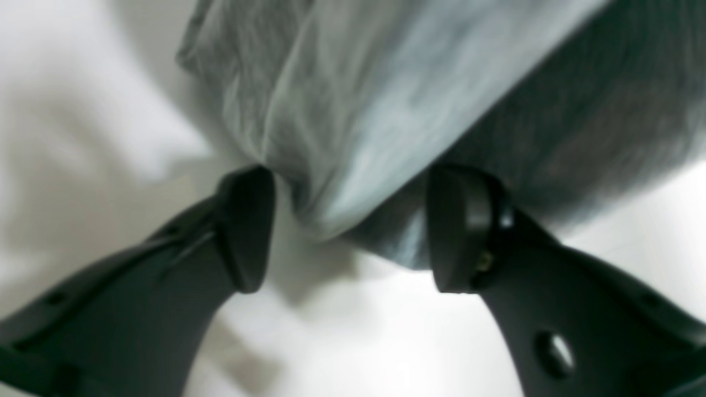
Measured from the camera, the point at (344, 342) is 5.1 in away.
The distance from the camera to the point at (83, 140) is 4.8 in.
The distance separating the point at (450, 352) and the point at (83, 140) is roughly 7.2 in.
